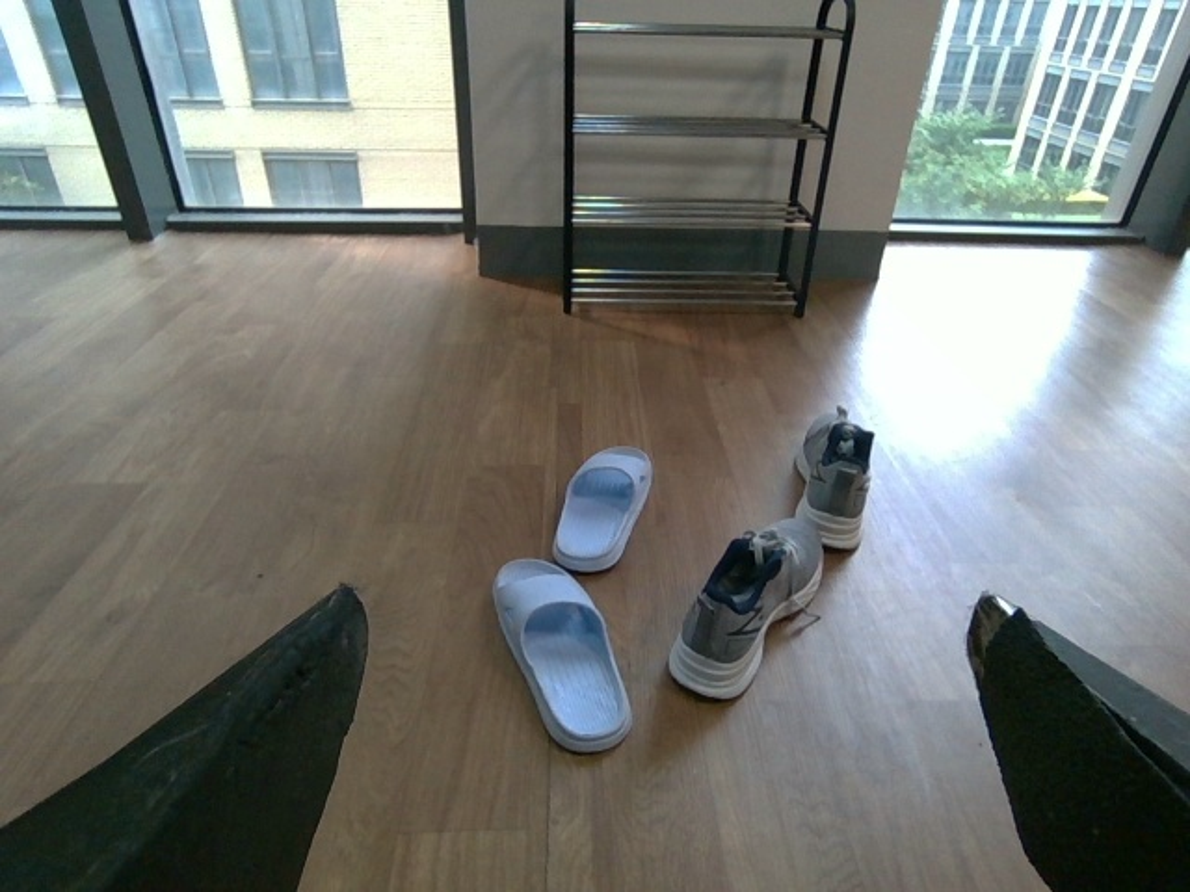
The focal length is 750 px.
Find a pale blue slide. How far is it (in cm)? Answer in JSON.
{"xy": [555, 630], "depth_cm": 73.6}
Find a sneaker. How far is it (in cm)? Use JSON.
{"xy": [832, 459], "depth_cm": 87.1}
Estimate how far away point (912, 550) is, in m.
0.886
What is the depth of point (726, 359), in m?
1.341
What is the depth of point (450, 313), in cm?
151.7
